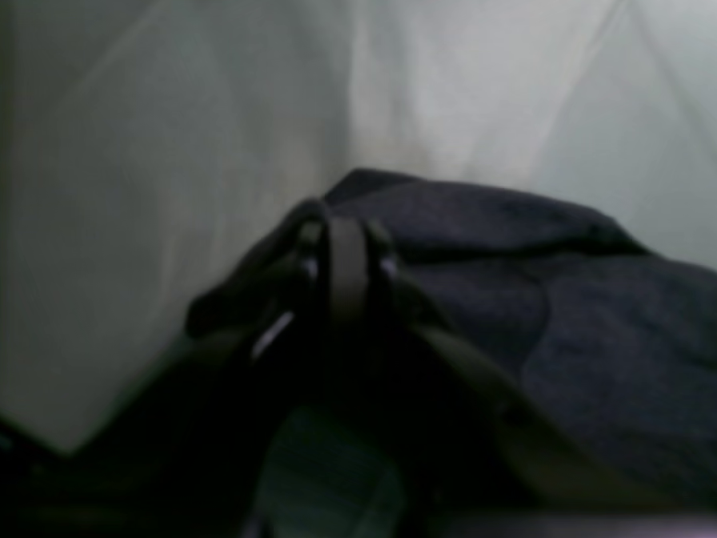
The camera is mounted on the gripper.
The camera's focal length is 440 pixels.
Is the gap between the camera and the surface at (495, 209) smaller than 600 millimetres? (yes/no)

Yes.

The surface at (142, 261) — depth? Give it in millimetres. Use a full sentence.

Looking through the camera, the surface at (142, 261) is about 213 millimetres away.

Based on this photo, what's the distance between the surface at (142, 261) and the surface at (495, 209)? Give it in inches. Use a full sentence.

The estimated distance from the surface at (495, 209) to the surface at (142, 261) is 7.6 inches.

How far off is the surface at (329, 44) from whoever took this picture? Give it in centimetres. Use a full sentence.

The camera is separated from the surface at (329, 44) by 27.0 centimetres.

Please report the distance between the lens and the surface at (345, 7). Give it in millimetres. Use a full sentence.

Relative to the camera, the surface at (345, 7) sits at a depth of 279 millimetres.

